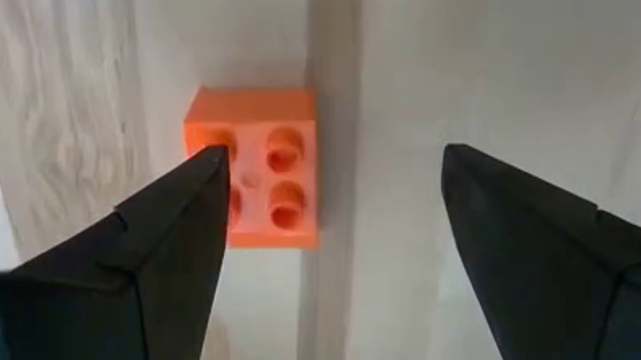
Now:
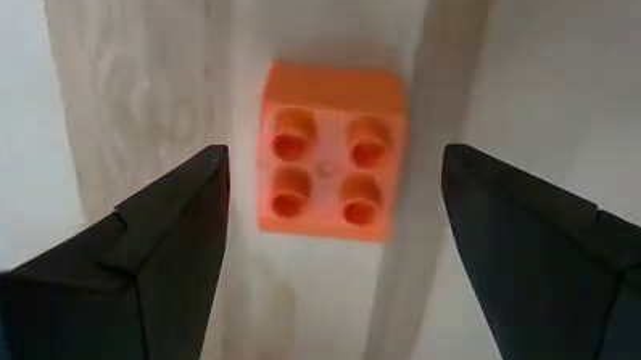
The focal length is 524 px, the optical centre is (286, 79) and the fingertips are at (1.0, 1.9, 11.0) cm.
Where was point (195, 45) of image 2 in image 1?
[111, 99]
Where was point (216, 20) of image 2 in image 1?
[126, 74]
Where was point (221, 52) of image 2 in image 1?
[134, 102]
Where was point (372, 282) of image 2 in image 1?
[297, 290]
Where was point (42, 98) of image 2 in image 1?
out of view
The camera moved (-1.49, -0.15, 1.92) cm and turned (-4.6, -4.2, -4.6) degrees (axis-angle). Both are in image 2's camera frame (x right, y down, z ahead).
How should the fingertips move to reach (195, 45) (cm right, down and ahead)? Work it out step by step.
Match in image 1: (111, 99)
Lens distortion: small
With the camera's turn undone = (111, 99) rotated by (4.6, 4.2, 4.6) degrees = (153, 45)
Disparity in x = 153 − 195 = -42 px
Pixels from centre = 153 − 286 = -133 px
Depth = (focal length × move right − pixels from centre × move ahead) ÷ disparity = (524 × (-1.49) − (-133) × 1.92) ÷ (-42) = (-780.76 − (-255.36)) ÷ (-42) = -525.4 ÷ (-42) = 12.5 cm
Right of the camera = (x − centre x) × depth ÷ focal length = (195 − 286) × 12.5 ÷ 524 = -2.2 cm
Down from the camera = (y − centre y) × depth ÷ focal length = (45 − 79) × 12.5 ÷ 524 = -0.8 cm
Offset = (right, down, depth) − fingertips = (-2.2, -0.8, 12.5) − (1.0, 1.9, 11.0) = (-3.2, -2.7, 1.5) cm
Between the fingers? no
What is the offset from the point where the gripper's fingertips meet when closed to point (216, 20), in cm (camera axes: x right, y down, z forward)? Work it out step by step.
Match in image 1: (126, 74)
Lens distortion: small
With the camera's turn undone = (126, 74) rotated by (4.6, 4.2, 4.6) degrees = (169, 21)
Disparity in x = 169 − 216 = -47 px
Pixels from centre = 169 − 286 = -117 px
Depth = (focal length × move right − pixels from centre × move ahead) ÷ disparity = (524 × (-1.49) − (-117) × 1.92) ÷ (-47) = (-780.76 − (-224.64)) ÷ (-47) = -556.12 ÷ (-47) = 11.8 cm
Right of the camera = (x − centre x) × depth ÷ focal length = (216 − 286) × 11.8 ÷ 524 = -1.6 cm
Down from the camera = (y − centre y) × depth ÷ focal length = (20 − 79) × 11.8 ÷ 524 = -1.3 cm
Offset = (right, down, depth) − fingertips = (-1.6, -1.3, 11.8) − (1.0, 1.9, 11.0) = (-2.6, -3.2, 0.8) cm
Between the fingers? no
